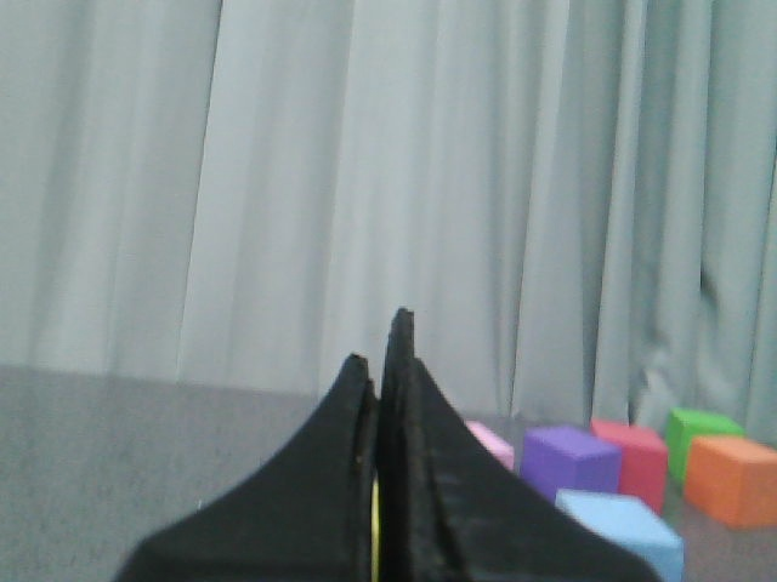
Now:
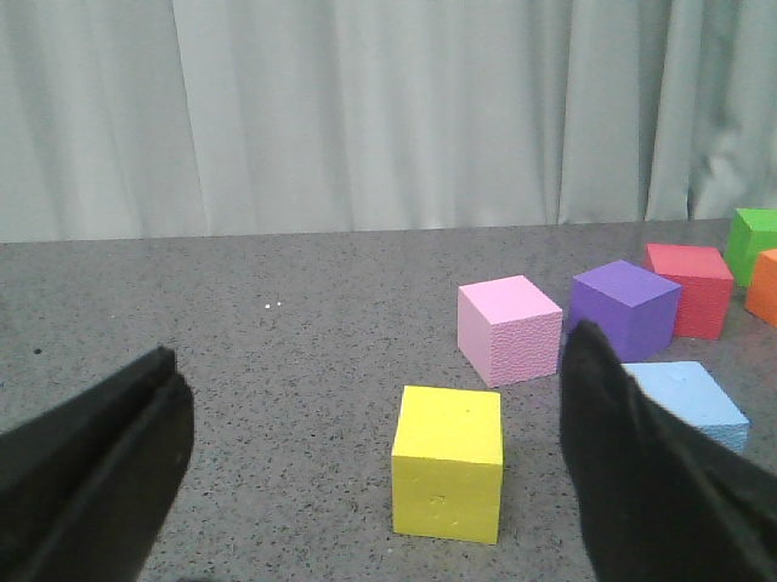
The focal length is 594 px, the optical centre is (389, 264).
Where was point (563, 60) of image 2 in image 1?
[520, 267]
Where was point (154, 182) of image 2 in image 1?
[138, 320]
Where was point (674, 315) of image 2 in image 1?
[616, 481]
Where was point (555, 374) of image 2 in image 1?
hidden
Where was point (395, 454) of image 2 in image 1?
hidden
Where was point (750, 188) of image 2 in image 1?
[683, 404]
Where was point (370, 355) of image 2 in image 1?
hidden
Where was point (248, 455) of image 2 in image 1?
hidden
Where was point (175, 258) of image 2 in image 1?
[138, 392]
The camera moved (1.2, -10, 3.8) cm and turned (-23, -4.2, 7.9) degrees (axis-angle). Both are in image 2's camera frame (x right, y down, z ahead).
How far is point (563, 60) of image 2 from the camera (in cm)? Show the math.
Match in image 1: (520, 267)
Lens distortion: small
Without the rotation = (520, 267) rotated by (23, 4.2, -7.9) degrees = (563, -11)
Parallax in y = -11 − 60 = -71 px
Pixels from centre = -11 − 264 = -275 px
Depth = (focal length × move down − pixels from centre × move ahead) ÷ parallax = (594 × (-10) − (-275) × 3.8) ÷ (-71) = (-5940 − (-1045)) ÷ (-71) = -4895 ÷ (-71) = 68.9 cm
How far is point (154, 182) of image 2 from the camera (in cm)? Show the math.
Match in image 1: (138, 320)
Lens distortion: small
Without the rotation = (138, 320) rotated by (23, 4.2, -7.9) degrees = (174, 110)
Parallax in y = 110 − 182 = -72 px
Pixels from centre = 110 − 264 = -154 px
Depth = (focal length × move down − pixels from centre × move ahead) ÷ parallax = (594 × (-10) − (-154) × 3.8) ÷ (-72) = (-5940 − (-585.2)) ÷ (-72) = -5354.8 ÷ (-72) = 74.4 cm
